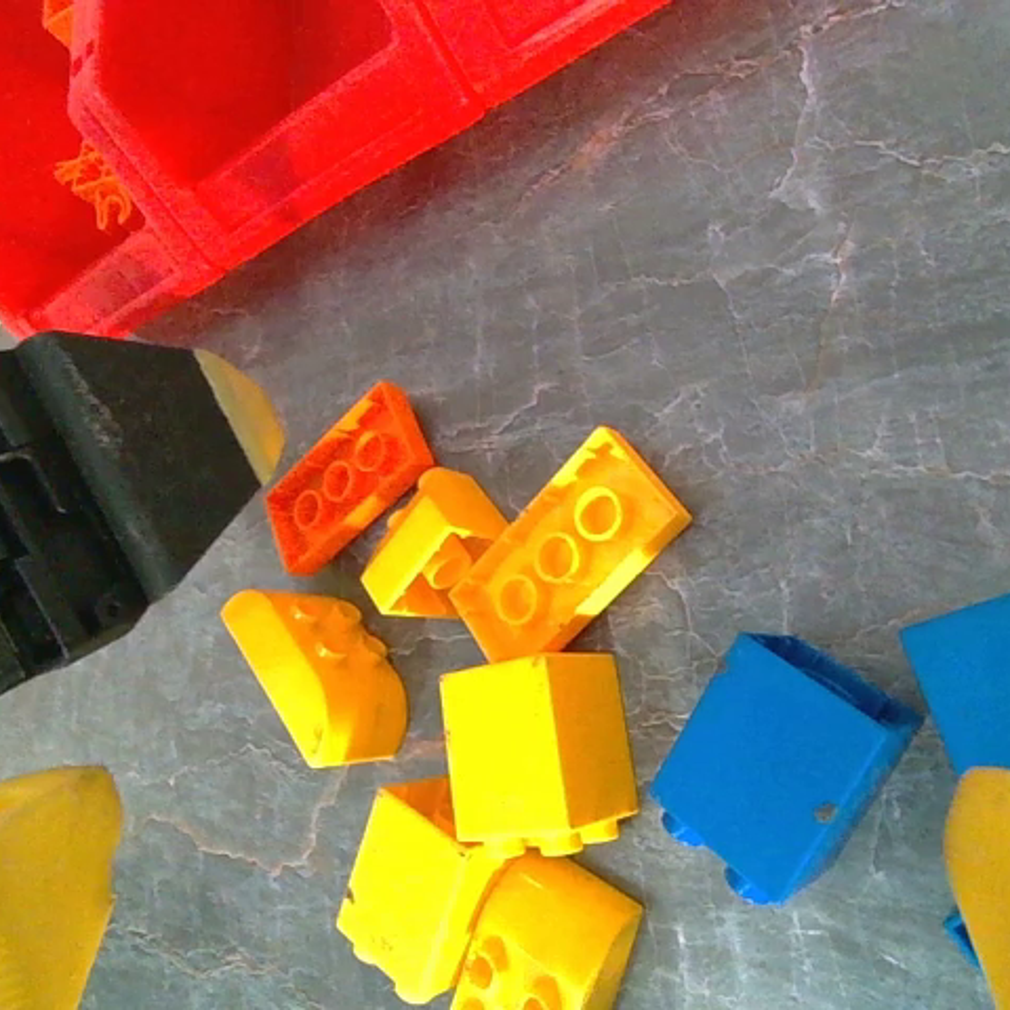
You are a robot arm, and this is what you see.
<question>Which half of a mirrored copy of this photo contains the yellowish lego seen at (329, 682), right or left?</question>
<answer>right</answer>
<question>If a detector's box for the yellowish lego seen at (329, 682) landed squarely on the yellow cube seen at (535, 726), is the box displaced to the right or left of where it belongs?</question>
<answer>right</answer>
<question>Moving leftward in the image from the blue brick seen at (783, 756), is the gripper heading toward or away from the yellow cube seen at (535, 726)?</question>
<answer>toward</answer>
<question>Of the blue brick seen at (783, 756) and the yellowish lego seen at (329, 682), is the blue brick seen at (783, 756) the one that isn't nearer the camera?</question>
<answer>no</answer>
